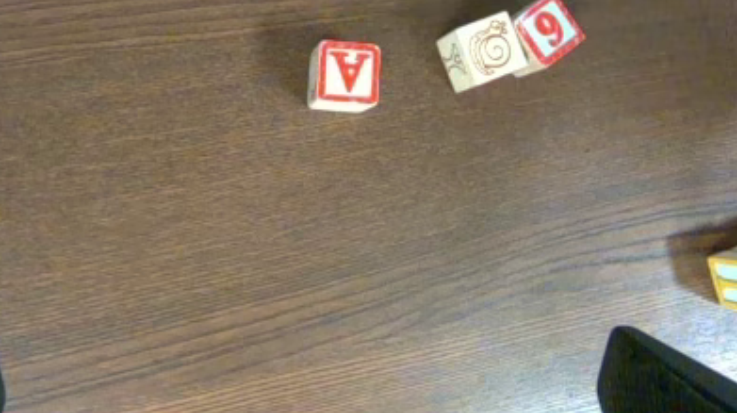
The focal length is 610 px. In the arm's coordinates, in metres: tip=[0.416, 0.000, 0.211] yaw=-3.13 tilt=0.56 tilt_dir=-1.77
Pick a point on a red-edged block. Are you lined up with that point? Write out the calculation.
Red-edged block: at (343, 72)
Going straight down, the gripper lands at: (246, 253)
Error right in the picture ≈ 0.043 m
Error up in the picture ≈ 0.089 m
Picture right, in the arm's axes = (cos(yaw), sin(yaw)) = (cos(-3.13), sin(-3.13)) = (-1.000, -0.012)
Picture up, in the arm's axes = (-sin(yaw), cos(yaw)) = (0.012, -1.000)
Move = error right * picture right + error up * picture up = 0.043 * (-1.000, -0.012) + 0.089 * (0.012, -1.000) = (-0.042, -0.090) m
New position = tip + move = (0.416, 0.000) + (-0.042, -0.090) = (0.374, -0.090) m
Distance to move = sqrt((-0.042)^2 + (-0.090)^2) = 0.099 m
Lined up (within 0.02 m)? 0.099 >= 0.02, so no
